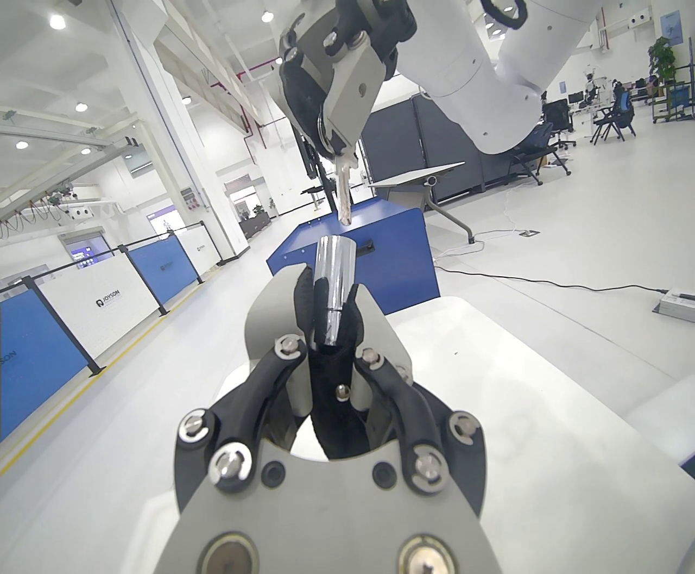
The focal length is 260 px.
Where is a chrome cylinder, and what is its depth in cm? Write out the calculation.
Position in the image: (336, 251)
Edges: (317, 289), (349, 292)
Size in the image = √((349 - 317)² + (292 - 289)²) = 32 px
Real size ≈ 1.5 cm
Distance = focal length · real size / size in the image = 260 · 1.5 / 32 = 12.2 cm
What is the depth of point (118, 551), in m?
0.89
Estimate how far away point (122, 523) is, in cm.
100.4
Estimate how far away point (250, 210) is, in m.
7.31
